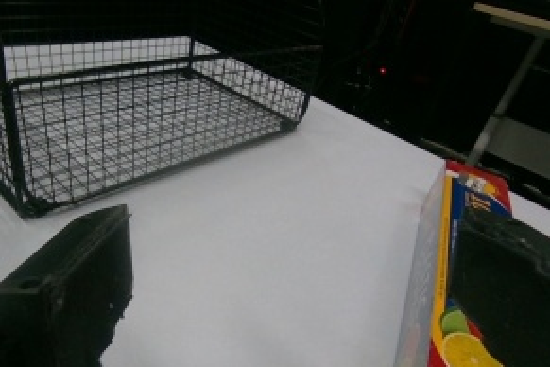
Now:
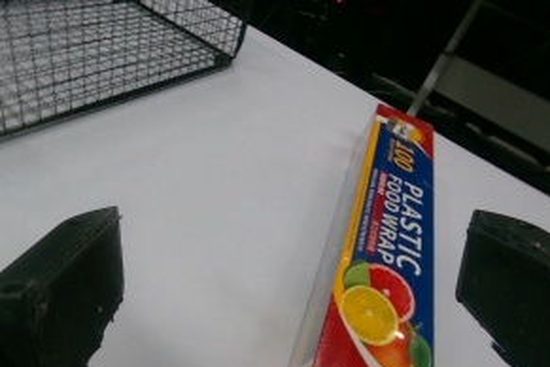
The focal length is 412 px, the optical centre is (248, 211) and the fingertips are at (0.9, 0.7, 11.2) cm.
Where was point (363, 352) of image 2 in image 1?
out of view
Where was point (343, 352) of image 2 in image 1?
out of view
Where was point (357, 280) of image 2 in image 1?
[454, 326]
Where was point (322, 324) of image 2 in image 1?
out of view
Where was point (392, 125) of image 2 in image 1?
[463, 179]
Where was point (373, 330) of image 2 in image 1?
out of view
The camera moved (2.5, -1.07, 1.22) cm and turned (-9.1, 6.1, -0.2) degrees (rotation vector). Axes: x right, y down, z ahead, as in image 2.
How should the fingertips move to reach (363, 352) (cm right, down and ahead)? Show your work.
In image 1: out of view, so can't triangulate
Depth by eye: about 17.6 cm
Right of the camera = (x - centre x) * depth / focal length = (363 - 248) * 17.6 / 412 = 4.9 cm
Down from the camera = (y - centre y) * depth / focal length = (352 - 211) * 17.6 / 412 = 6.0 cm
Offset = (right, down, depth) - fingertips = (4.9, 6.0, 17.6) - (0.9, 0.7, 11.2) = (4.0, 5.3, 6.4) cm
Is that point where the fingertips would close? no
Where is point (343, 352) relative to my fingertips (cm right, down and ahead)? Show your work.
In image 1: out of view, so can't triangulate
Depth by eye: about 17.4 cm
Right of the camera = (x - centre x) * depth / focal length = (343 - 248) * 17.4 / 412 = 4.0 cm
Down from the camera = (y - centre y) * depth / focal length = (352 - 211) * 17.4 / 412 = 6.0 cm
Offset = (right, down, depth) - fingertips = (4.0, 6.0, 17.4) - (0.9, 0.7, 11.2) = (3.1, 5.3, 6.2) cm
Is that point where the fingertips would close? no
